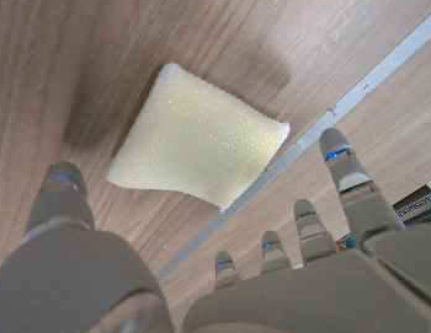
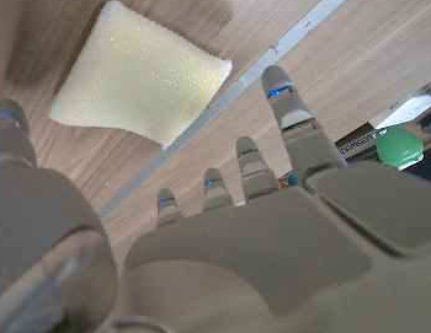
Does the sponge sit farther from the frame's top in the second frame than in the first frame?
no

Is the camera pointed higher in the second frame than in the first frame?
no

